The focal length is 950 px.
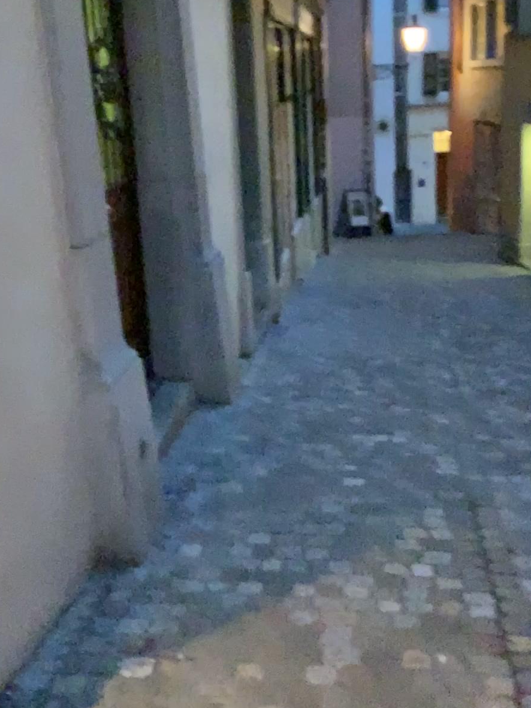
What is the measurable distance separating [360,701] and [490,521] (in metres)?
1.33

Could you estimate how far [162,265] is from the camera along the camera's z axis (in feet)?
16.2

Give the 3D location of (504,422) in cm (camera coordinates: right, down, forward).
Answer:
(120, 34, 478)

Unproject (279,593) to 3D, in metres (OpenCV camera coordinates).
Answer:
(0.04, 0.75, 3.00)

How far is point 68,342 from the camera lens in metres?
3.01

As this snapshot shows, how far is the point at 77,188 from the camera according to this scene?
9.93 feet

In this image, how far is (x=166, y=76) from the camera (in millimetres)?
4679

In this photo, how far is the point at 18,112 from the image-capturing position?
8.48 feet

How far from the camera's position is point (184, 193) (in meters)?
4.83

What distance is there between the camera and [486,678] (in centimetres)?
250

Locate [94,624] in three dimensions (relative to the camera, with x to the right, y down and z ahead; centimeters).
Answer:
(-50, 79, 280)

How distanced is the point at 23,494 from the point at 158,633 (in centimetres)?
56

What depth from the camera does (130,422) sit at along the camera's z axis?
3.31 metres

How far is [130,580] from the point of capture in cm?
310
